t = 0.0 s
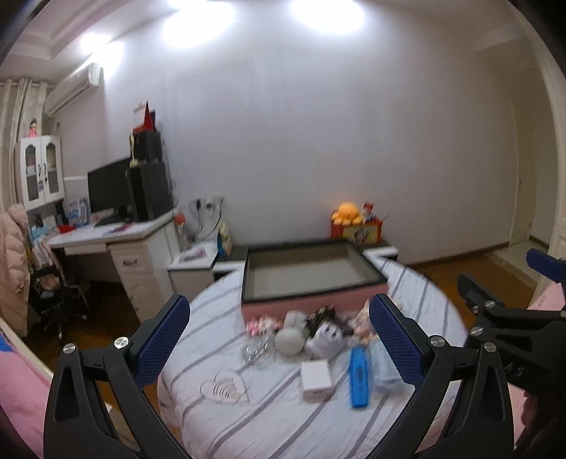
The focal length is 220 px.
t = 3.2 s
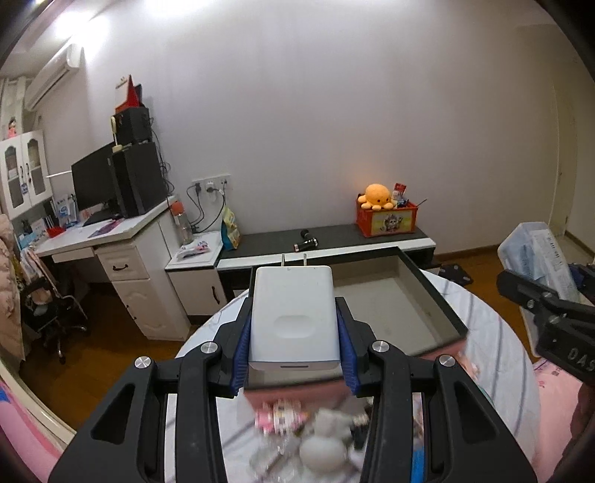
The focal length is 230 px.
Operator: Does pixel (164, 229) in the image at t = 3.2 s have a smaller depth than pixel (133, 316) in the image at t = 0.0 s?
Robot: yes
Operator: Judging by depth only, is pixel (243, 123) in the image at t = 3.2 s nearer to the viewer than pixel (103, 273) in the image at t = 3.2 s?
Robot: yes
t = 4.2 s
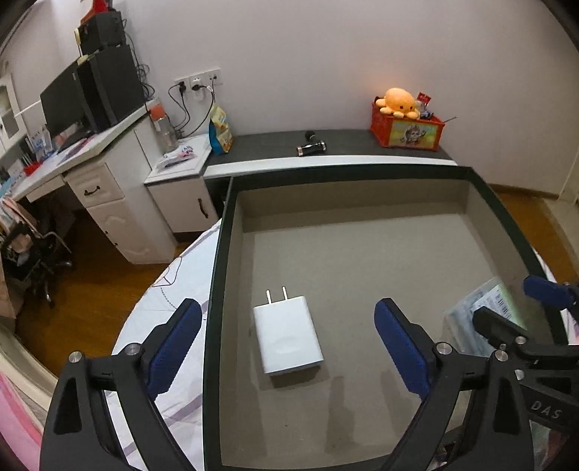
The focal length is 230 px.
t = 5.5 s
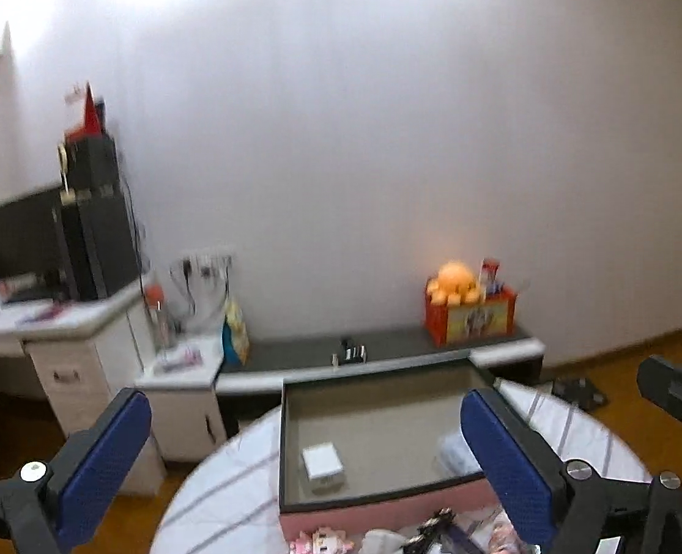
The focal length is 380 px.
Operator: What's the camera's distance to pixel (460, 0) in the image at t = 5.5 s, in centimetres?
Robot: 120.6cm
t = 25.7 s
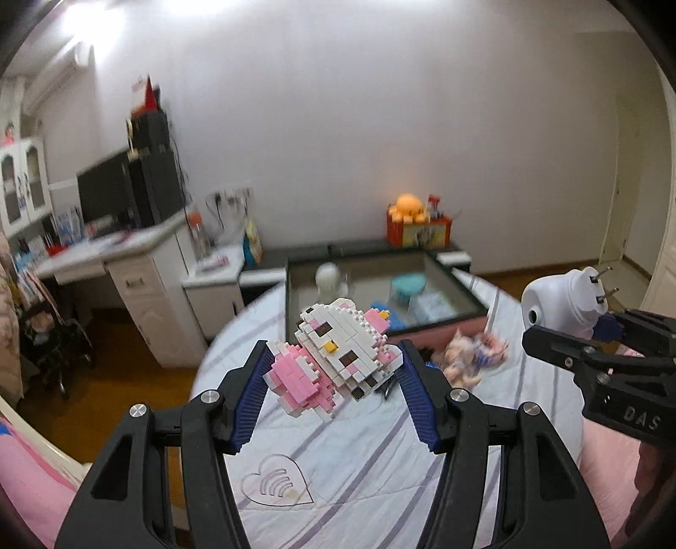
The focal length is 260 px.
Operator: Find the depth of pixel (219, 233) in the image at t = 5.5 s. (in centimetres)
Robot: 139.5cm
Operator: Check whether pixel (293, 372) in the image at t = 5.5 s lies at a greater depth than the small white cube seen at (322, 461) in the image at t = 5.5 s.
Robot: yes
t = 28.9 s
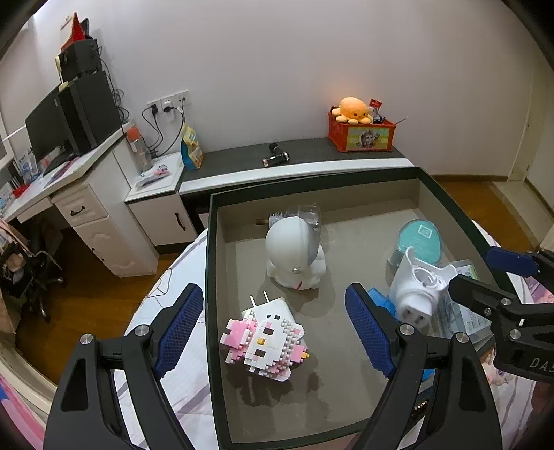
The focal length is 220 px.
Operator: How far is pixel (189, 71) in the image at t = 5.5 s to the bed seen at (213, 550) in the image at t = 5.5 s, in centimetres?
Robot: 149.9cm
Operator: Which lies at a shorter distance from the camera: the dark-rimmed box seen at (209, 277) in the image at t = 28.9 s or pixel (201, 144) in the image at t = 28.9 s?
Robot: the dark-rimmed box seen at (209, 277) in the image at t = 28.9 s
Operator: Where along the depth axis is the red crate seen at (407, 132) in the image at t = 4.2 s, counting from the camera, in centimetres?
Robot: 87.4cm
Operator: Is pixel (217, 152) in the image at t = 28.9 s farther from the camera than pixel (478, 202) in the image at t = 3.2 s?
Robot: no
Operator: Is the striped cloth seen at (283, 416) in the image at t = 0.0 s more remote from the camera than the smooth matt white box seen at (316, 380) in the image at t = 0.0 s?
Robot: no
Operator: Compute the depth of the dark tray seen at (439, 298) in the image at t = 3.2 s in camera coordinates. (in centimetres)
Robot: 27.4cm
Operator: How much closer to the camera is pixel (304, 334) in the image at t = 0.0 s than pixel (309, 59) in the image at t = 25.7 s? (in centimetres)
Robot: 68.1cm
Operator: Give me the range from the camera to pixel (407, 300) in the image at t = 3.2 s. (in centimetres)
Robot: 34.7cm
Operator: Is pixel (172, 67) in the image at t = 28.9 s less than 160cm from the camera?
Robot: yes
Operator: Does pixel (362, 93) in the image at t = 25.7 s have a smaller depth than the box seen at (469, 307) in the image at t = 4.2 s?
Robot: no
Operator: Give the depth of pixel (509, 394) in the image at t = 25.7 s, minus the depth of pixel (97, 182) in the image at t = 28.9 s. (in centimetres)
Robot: -40.3cm
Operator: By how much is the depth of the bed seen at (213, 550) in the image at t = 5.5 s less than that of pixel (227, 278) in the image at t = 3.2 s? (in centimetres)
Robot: 85.7cm
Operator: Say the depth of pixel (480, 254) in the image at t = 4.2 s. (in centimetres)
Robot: 18.7cm
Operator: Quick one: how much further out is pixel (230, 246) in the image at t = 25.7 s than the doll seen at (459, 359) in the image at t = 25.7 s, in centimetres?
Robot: 114.3cm
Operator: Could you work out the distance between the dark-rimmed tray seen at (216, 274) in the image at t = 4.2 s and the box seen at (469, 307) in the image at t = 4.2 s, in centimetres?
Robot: 19.0cm
